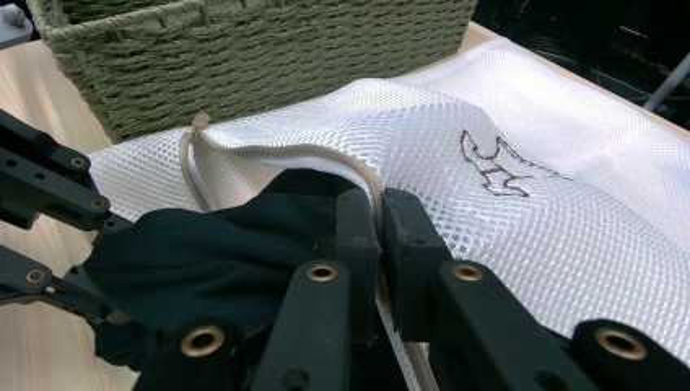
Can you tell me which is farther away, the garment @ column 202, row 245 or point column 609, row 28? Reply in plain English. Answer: Looking at the garment @ column 202, row 245 and point column 609, row 28, the one further back is point column 609, row 28.
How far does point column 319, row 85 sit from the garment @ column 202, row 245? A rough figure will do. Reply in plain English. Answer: Measured in 3D, the distance from the garment @ column 202, row 245 to point column 319, row 85 is 9 in.
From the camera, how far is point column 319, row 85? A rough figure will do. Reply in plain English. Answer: Point column 319, row 85 sits 13 in from the camera.
